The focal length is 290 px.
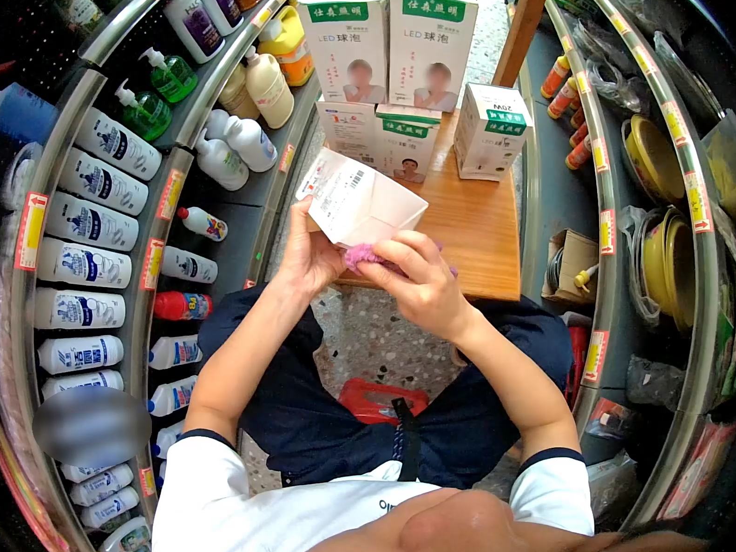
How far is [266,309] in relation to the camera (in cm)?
32.4

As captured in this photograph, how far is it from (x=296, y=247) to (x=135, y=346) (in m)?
0.399

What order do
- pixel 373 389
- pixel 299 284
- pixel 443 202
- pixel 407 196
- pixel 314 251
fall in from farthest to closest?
pixel 373 389 → pixel 443 202 → pixel 314 251 → pixel 299 284 → pixel 407 196

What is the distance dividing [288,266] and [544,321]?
1.222 feet

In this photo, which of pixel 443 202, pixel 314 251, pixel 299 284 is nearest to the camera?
pixel 299 284

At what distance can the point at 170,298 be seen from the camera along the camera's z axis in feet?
1.867

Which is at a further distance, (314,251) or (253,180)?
(253,180)

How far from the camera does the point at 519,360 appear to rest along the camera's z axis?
30.4cm

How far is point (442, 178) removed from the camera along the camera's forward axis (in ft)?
1.515

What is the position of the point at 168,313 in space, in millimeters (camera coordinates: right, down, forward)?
(-475, 88, 556)

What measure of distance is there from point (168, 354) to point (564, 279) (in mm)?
1011

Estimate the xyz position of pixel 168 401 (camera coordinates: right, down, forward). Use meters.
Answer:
(-0.508, 0.319, 0.545)

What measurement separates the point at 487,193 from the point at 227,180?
67.2 centimetres

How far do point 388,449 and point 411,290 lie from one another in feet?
0.962

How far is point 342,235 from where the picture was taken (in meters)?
0.271

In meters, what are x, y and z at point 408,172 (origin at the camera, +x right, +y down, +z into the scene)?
(0.065, -0.165, 0.435)

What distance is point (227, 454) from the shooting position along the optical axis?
0.223 m

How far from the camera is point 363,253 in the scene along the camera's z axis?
275 millimetres

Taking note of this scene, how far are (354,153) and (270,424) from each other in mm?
493

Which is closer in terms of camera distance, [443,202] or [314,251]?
[314,251]

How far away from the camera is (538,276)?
0.706m

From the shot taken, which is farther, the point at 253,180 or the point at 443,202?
the point at 253,180

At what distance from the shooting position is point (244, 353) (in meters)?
0.317
